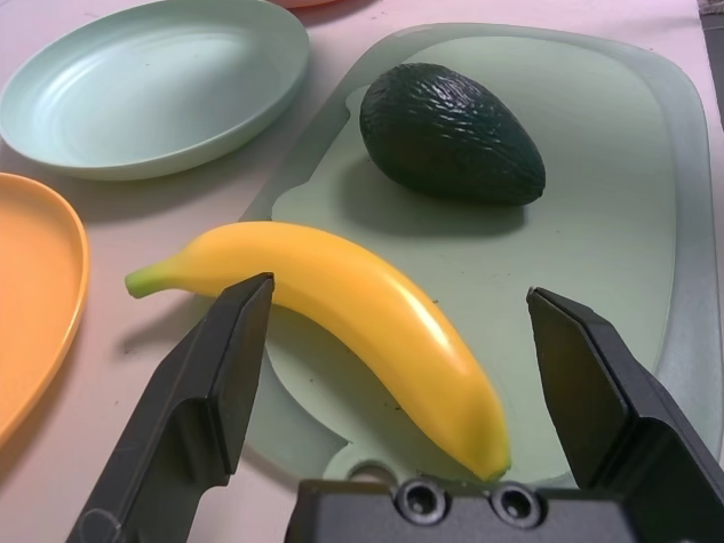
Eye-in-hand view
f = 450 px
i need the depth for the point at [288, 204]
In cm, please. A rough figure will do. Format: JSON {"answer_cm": 25}
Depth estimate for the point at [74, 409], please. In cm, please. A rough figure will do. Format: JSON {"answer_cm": 19}
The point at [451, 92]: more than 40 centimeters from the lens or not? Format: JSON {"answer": false}
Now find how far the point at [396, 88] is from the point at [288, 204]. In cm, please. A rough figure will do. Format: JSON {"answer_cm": 8}
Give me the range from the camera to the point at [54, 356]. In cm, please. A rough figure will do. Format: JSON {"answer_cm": 18}
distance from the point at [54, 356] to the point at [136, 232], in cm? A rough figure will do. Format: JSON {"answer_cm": 9}
